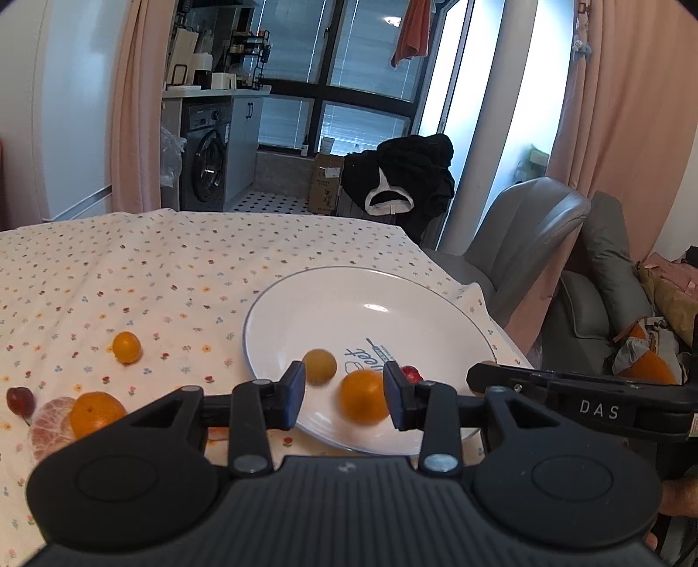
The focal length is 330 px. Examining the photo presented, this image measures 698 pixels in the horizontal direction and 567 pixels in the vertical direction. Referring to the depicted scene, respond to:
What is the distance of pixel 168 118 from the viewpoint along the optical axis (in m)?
1.19

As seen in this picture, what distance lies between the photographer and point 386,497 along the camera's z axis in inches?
1.94

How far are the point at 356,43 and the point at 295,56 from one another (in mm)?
525

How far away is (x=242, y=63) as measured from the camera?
6.970 ft

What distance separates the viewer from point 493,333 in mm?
346

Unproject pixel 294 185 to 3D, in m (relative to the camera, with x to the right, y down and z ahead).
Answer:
(-0.445, -0.909, 2.656)

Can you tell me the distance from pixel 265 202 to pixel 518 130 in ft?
6.43

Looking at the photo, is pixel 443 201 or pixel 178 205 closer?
pixel 443 201

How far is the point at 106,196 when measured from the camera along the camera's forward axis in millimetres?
894

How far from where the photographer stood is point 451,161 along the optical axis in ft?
4.37

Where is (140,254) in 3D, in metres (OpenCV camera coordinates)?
(-0.256, -0.046, 0.342)

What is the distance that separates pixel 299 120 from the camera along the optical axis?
97.61 inches

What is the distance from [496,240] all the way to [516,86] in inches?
24.21

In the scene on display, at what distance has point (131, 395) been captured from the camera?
0.19 m

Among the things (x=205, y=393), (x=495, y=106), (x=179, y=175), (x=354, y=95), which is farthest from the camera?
(x=354, y=95)

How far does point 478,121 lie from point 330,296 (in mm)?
1144

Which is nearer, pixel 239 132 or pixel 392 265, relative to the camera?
pixel 392 265

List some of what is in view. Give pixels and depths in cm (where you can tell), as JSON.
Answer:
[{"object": "peeled citrus", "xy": [48, 430]}, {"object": "blurred yellowish fruit", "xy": [319, 367], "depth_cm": 23.3}, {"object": "blurred orange", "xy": [364, 397], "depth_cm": 20.5}, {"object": "white plate", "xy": [371, 305], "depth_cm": 32.1}, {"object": "cherry", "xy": [20, 400]}, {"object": "small red fruit", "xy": [412, 374]}]
